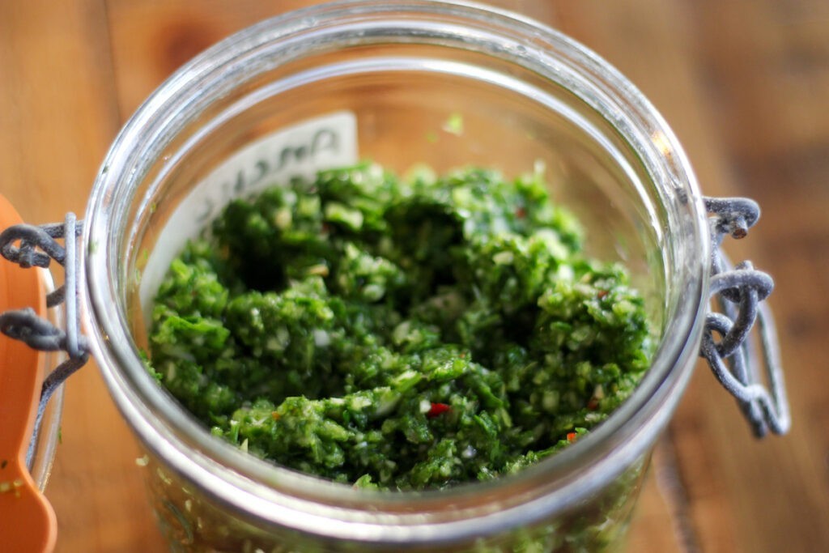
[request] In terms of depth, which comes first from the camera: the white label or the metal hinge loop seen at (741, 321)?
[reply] The metal hinge loop
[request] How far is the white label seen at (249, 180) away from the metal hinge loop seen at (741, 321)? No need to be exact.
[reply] 0.08 meters
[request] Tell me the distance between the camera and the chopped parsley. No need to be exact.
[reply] 0.21 meters
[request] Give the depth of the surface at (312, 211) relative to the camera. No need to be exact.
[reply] 0.23 meters
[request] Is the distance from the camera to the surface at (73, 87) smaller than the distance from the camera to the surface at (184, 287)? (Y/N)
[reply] N
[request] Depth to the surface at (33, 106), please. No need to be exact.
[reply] 0.27 meters
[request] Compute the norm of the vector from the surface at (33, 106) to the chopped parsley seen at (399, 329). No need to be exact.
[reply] 0.10 meters
